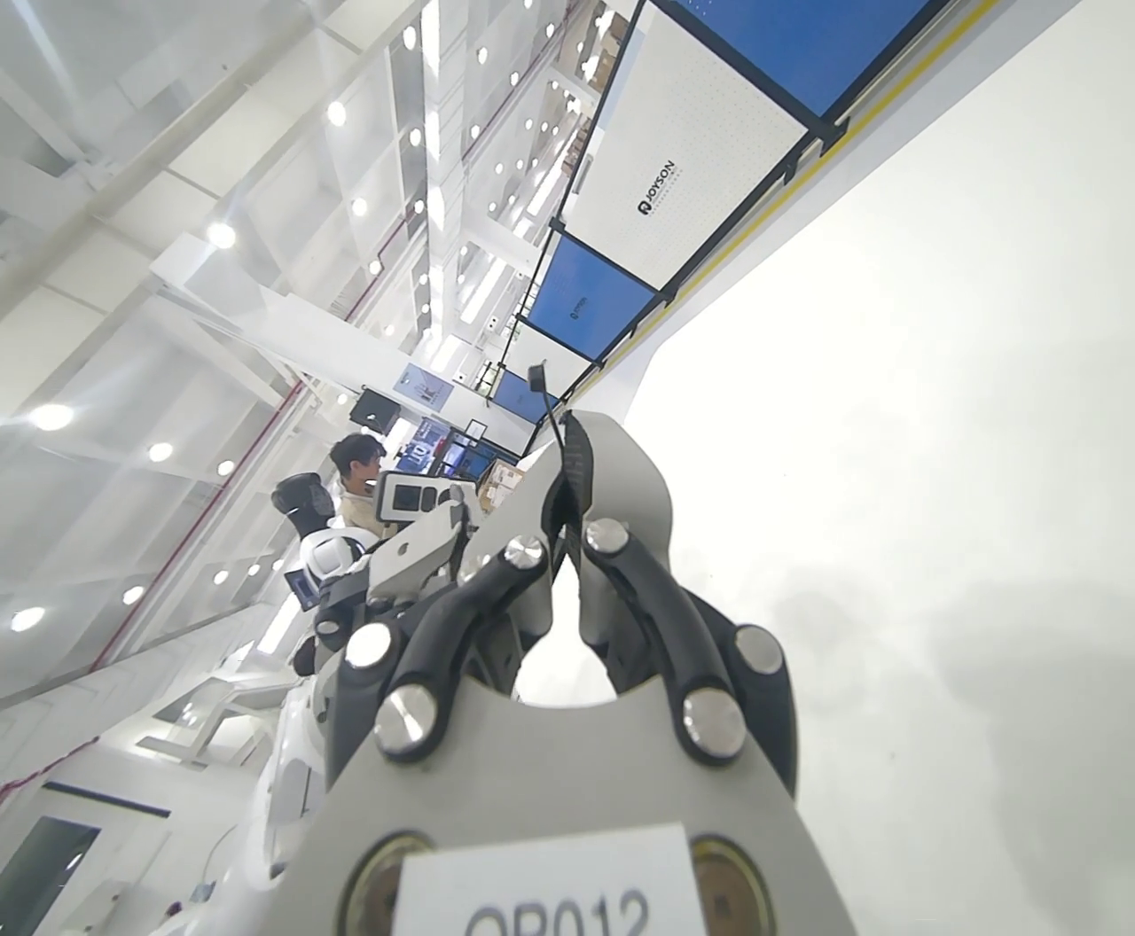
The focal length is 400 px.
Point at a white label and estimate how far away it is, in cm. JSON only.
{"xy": [628, 882], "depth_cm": 4.4}
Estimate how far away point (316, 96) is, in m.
3.714
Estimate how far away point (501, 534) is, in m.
0.095
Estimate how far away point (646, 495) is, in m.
0.100
